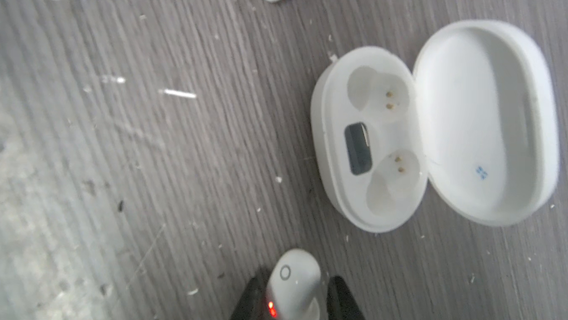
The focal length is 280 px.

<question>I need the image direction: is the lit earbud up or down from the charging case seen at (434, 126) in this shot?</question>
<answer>down</answer>
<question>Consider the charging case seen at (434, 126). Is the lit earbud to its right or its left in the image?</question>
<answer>left</answer>
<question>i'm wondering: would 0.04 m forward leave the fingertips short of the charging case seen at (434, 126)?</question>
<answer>no</answer>
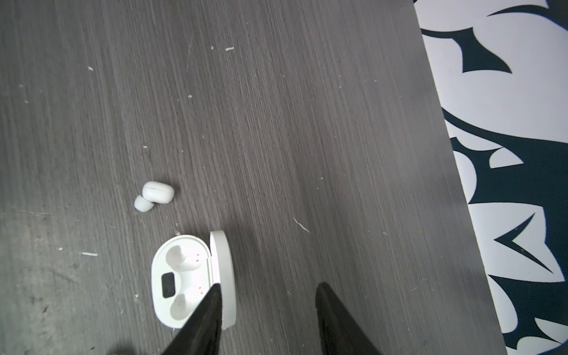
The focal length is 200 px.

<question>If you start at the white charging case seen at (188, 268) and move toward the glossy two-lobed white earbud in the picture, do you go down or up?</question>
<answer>up</answer>
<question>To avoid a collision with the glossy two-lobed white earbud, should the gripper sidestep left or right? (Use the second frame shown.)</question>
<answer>right</answer>
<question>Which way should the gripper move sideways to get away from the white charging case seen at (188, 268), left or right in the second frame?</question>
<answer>right</answer>
